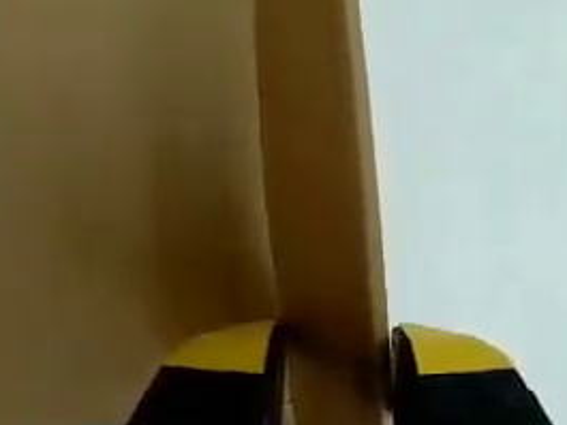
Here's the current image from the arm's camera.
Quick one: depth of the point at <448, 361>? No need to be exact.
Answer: 9 cm.
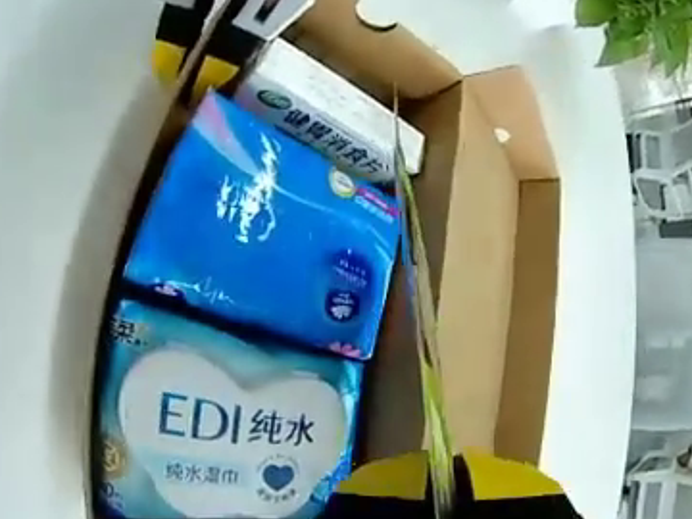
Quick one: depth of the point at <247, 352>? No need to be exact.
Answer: 18 cm.
